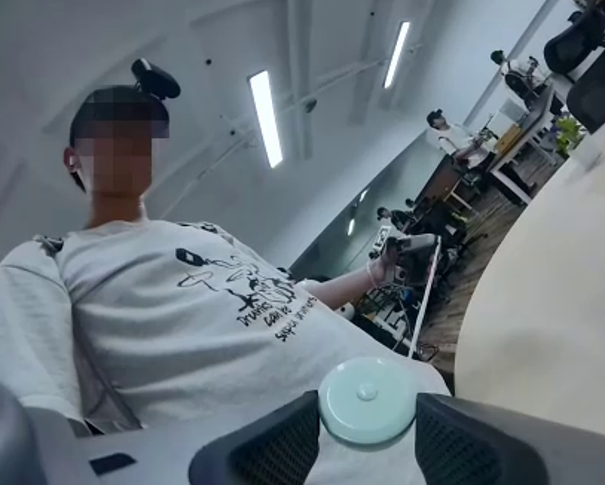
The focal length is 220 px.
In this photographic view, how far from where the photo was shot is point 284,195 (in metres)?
4.651

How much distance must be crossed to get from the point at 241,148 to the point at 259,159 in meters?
0.480

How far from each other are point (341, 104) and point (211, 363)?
5.293 metres

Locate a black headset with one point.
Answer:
(156, 78)

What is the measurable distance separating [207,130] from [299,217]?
7.232 ft

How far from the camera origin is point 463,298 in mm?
2108

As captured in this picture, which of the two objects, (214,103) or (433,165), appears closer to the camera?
(214,103)

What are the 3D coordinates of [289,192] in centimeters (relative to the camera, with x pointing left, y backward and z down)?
(28.3, -467.6, -100.1)

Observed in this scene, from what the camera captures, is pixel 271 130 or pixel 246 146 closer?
pixel 271 130

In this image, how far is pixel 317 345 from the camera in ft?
0.927

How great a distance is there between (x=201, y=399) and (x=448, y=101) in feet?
21.392

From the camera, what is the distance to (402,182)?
6306 millimetres

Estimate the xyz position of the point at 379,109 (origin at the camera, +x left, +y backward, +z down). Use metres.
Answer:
(-1.781, -5.320, -3.497)

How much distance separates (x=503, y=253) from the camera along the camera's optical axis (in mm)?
548

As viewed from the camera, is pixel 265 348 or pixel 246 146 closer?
pixel 265 348

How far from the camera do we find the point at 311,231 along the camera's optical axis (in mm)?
4408

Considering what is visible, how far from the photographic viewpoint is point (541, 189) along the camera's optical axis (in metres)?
0.524

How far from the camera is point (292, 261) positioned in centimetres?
427.0
